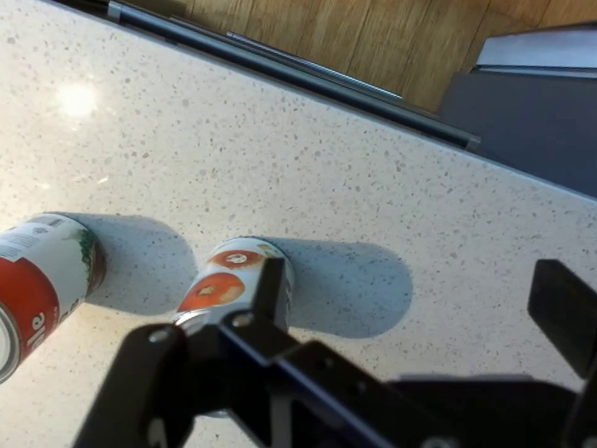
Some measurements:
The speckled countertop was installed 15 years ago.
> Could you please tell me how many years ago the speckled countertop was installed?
It was installed 15 years ago.
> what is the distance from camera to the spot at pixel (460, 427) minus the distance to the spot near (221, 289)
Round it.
-19 cm
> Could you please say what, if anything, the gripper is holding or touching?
The gripper is over an upright item with round orange-red pictures on its label, but I can't tell for sure whether it is touching it.
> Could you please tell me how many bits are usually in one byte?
Eight bits.
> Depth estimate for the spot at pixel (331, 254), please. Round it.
36 cm
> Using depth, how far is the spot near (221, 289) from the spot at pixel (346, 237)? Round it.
12 cm
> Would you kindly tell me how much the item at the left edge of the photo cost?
I'm sorry, but I can't tell its price from the photo.
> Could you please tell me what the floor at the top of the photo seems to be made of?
Wood, it seems.
